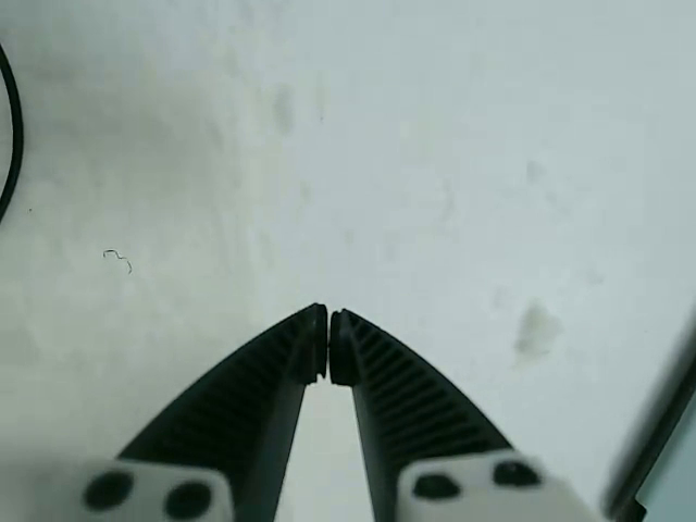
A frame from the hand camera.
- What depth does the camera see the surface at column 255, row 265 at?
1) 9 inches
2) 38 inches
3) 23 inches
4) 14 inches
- 1
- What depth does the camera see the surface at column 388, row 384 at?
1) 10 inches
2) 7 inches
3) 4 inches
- 3
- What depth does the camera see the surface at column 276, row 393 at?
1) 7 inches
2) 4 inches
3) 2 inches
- 2
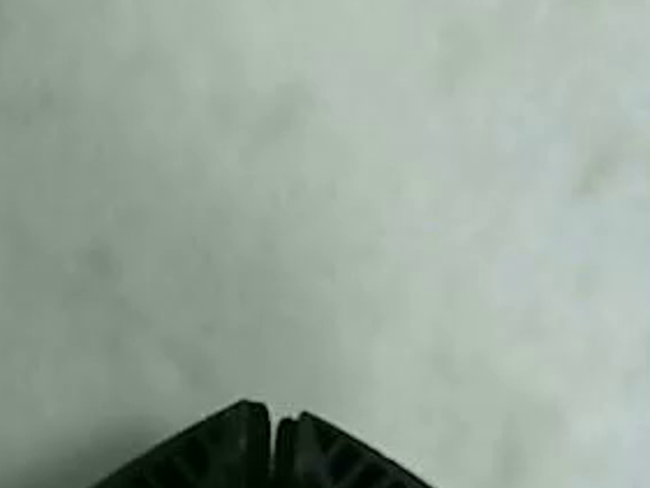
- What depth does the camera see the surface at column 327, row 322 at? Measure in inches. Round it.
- 5 inches
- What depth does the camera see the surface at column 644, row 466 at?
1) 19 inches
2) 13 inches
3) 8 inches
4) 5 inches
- 4
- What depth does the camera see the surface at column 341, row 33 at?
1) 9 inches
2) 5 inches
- 2
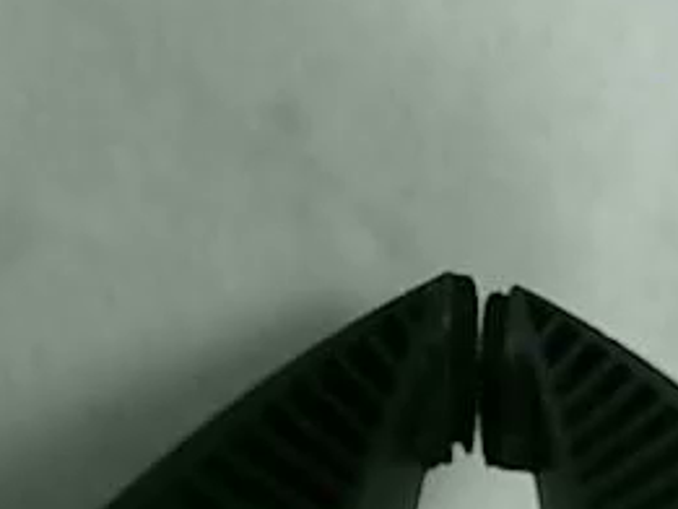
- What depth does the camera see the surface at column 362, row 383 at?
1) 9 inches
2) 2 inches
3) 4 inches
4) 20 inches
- 3
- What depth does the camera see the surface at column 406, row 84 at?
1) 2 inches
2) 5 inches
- 2
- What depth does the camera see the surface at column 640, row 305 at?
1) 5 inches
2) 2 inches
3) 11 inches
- 1
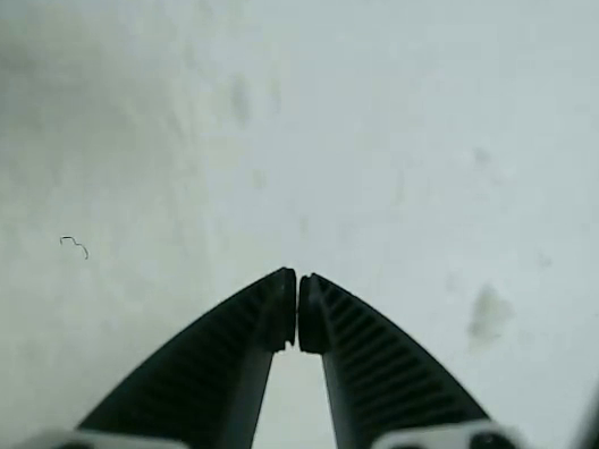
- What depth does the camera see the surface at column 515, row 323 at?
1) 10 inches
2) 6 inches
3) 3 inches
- 1
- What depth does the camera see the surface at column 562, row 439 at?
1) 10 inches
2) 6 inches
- 1
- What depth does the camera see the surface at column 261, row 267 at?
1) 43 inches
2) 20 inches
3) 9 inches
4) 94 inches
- 3
